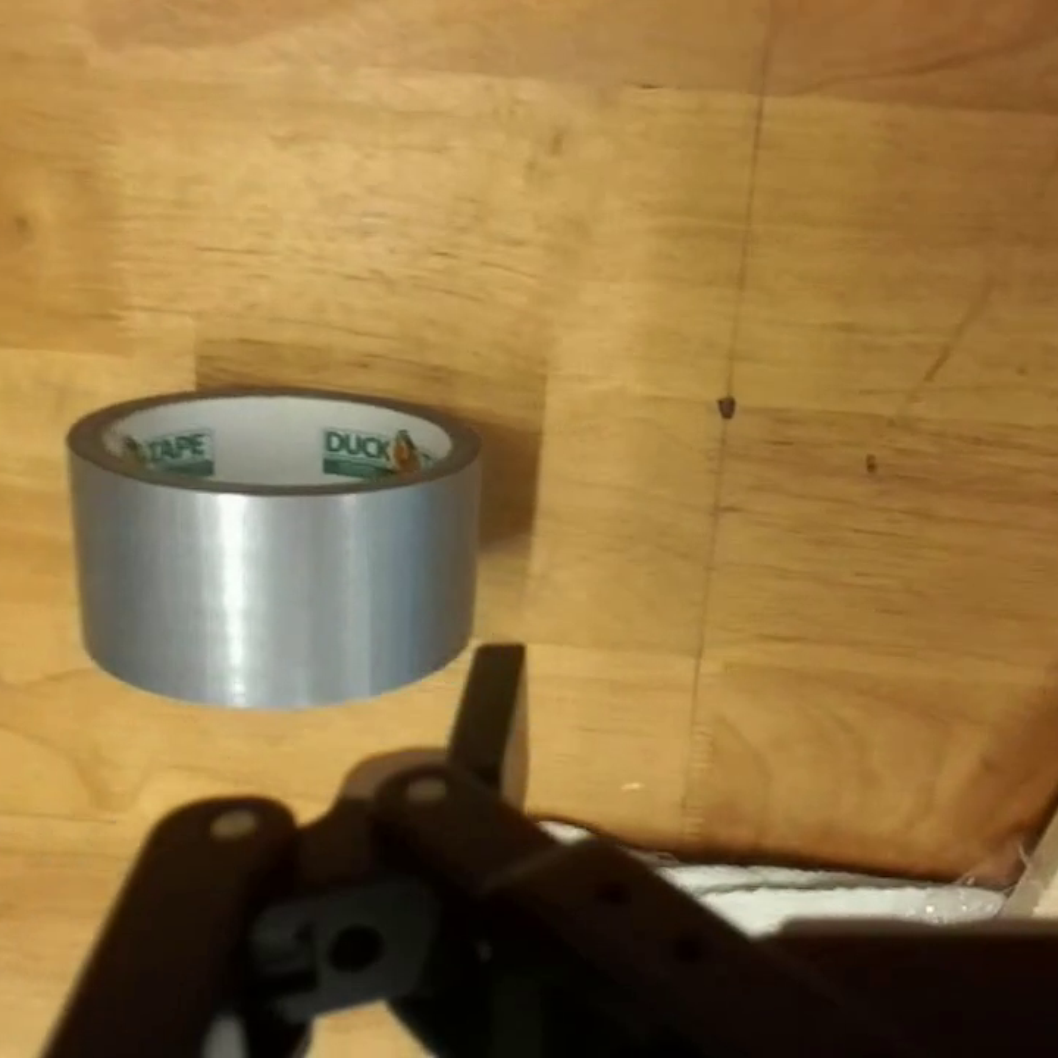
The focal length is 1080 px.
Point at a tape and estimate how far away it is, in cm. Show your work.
Position in the image: (274, 501)
Edges: (75, 548), (476, 548)
Apparent span = 476 - 75 = 401 px
Real span ≈ 8.4 cm
Depth = focal length · real span / apparent span = 1080 · 8.4 / 401 = 22.6 cm
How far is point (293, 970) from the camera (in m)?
0.111
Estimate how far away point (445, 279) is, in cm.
28.3
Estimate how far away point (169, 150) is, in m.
0.275
